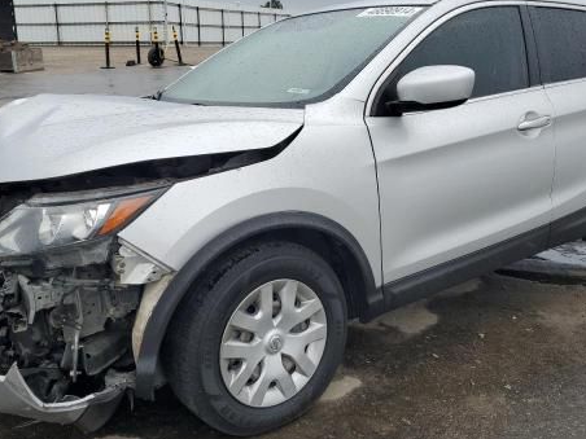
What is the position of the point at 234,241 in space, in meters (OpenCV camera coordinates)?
(-0.21, 0.08, 2.40)

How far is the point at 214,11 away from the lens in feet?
147

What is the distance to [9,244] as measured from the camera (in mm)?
2245

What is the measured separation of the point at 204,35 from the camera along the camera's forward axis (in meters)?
44.2

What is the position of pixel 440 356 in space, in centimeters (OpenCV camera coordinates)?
(73, 69, 342)

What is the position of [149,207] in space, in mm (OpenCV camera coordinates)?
(-475, -39, 2282)

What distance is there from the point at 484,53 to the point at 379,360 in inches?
62.8

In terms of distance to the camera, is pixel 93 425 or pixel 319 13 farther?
pixel 319 13

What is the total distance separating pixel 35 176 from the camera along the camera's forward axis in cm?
236

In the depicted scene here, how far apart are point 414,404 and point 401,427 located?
198 mm

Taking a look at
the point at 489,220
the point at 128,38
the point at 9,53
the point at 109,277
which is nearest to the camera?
the point at 109,277

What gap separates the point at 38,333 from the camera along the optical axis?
2.41 m

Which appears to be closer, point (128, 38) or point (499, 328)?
point (499, 328)

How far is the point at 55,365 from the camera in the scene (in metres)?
2.39

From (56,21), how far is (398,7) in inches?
1707

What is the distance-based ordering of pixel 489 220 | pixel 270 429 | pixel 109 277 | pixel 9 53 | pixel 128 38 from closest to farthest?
pixel 109 277 → pixel 270 429 → pixel 489 220 → pixel 9 53 → pixel 128 38

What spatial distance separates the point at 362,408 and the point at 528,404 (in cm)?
72

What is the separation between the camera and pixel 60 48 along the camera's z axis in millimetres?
40708

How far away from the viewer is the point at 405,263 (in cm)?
299

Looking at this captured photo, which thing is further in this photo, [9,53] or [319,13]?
[9,53]

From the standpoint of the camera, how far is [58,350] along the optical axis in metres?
2.43

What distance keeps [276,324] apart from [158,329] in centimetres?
49

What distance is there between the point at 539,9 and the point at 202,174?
229cm
